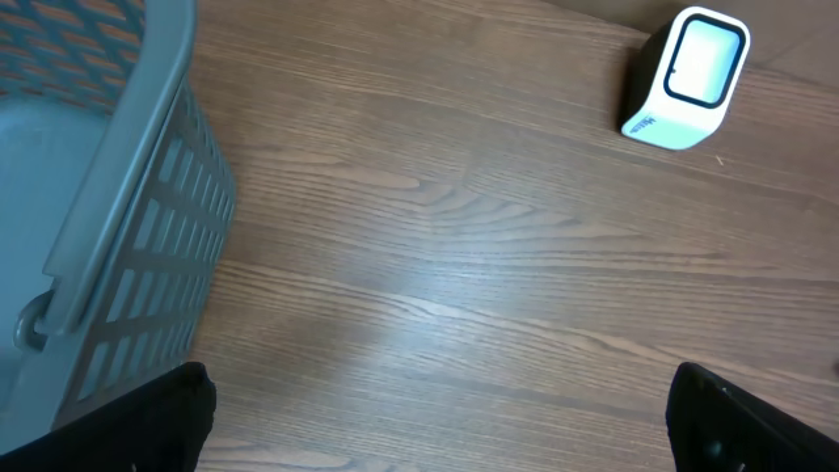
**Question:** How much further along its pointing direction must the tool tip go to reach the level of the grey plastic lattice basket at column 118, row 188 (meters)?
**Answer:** ~0.081 meters

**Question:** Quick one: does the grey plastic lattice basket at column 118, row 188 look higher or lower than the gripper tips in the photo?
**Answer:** higher

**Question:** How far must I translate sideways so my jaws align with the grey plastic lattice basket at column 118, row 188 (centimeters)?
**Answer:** 11.4 centimeters left

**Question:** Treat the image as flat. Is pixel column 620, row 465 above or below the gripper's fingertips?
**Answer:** below

